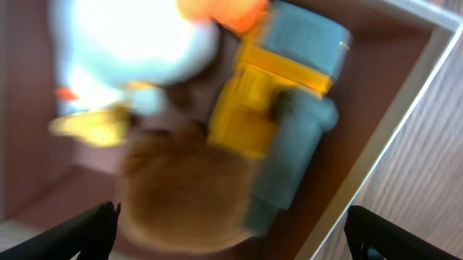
From the fingertips, how far forward (along the gripper axis) is the brown plush @ (187,178), in cm?

5.0

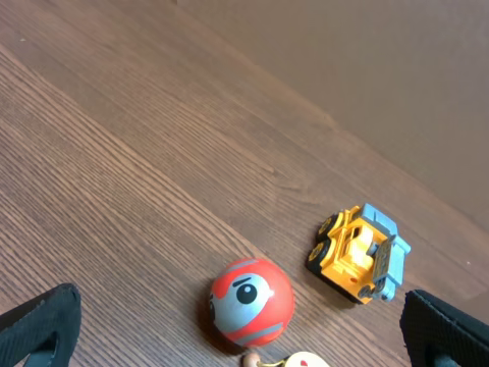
From the fingertips, how far forward (along the gripper axis) is the yellow toy truck @ (359,254), in cm?

15.5

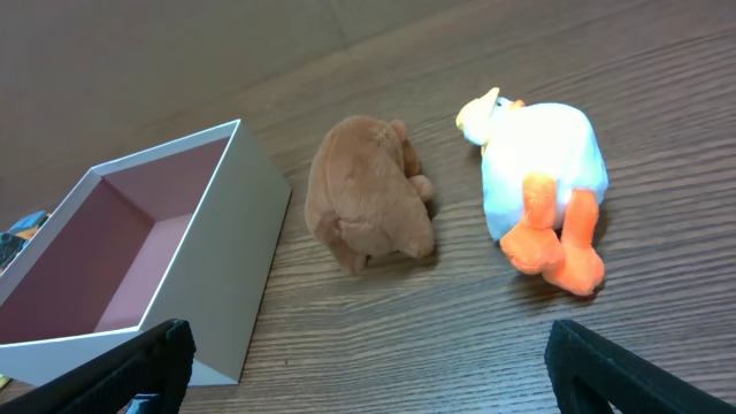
From the fingertips, how far forward (along the gripper axis) is the brown plush @ (369,190), in cm?

14.4

